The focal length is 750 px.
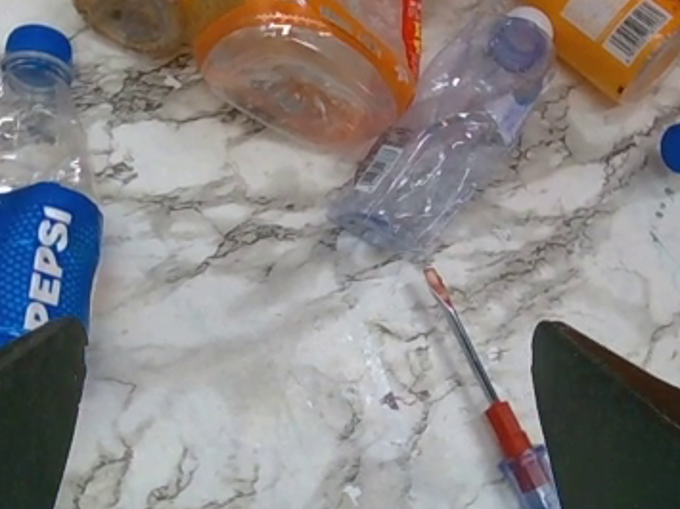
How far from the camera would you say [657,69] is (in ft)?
1.418

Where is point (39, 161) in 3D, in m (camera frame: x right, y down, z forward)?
(-0.136, -0.042, 0.339)

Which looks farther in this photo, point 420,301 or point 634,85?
point 634,85

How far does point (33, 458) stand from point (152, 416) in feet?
0.688

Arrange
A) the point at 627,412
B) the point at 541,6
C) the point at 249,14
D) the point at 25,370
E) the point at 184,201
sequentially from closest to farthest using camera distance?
the point at 627,412 < the point at 25,370 < the point at 249,14 < the point at 184,201 < the point at 541,6

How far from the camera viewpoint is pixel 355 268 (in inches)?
14.93

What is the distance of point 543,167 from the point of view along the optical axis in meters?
0.433

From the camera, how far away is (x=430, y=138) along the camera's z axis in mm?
366

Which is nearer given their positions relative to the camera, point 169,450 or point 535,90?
point 169,450

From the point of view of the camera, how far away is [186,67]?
0.395 meters

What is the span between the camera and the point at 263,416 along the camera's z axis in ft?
1.119

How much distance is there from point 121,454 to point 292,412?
0.076 meters

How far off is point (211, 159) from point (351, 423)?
148mm

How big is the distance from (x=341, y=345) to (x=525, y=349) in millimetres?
98

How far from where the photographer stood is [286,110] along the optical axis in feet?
1.175

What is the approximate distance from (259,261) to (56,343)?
0.233 meters

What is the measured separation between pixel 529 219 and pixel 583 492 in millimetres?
311

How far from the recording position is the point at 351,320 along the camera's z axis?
0.369 m

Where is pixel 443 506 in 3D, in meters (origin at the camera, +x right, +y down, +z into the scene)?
(0.048, 0.116, 0.348)

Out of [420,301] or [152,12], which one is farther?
[420,301]

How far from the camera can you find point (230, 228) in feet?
1.211

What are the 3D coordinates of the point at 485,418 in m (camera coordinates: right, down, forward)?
(0.071, 0.080, 0.369)

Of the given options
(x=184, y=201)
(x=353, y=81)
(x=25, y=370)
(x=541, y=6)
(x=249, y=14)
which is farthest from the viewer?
(x=541, y=6)
